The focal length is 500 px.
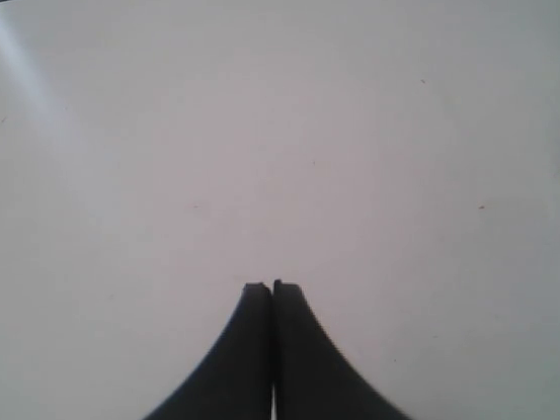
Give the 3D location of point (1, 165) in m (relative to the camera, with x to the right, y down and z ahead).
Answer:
(-0.222, -0.036, 0.394)

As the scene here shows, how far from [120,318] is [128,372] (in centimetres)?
3.4

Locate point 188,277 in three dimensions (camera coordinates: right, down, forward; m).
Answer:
(-0.053, 0.039, 0.289)

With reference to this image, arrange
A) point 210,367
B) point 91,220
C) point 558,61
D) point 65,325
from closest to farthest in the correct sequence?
point 210,367 → point 65,325 → point 91,220 → point 558,61

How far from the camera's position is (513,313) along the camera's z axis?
249 millimetres

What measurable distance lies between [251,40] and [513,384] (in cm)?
38.2

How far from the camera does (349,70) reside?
1.384 feet

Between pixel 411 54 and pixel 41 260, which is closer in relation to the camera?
pixel 41 260

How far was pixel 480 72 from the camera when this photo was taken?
392 mm

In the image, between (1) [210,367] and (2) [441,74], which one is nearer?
(1) [210,367]

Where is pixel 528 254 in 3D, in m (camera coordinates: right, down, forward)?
(0.131, 0.023, 0.271)

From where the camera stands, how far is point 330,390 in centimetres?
7.5

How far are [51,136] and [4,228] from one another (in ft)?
0.35

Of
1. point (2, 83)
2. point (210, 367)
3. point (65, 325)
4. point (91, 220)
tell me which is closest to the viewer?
point (210, 367)

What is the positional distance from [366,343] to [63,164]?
271 millimetres

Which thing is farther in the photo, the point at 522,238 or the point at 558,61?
the point at 558,61

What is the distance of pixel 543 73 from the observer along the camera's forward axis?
14.96 inches

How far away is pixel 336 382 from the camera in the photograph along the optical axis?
0.255 ft

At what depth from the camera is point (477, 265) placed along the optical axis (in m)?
0.27

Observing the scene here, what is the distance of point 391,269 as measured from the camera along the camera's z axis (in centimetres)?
27.5

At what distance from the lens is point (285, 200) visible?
323 millimetres

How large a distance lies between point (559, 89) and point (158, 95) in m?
0.32

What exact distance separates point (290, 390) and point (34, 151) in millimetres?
389
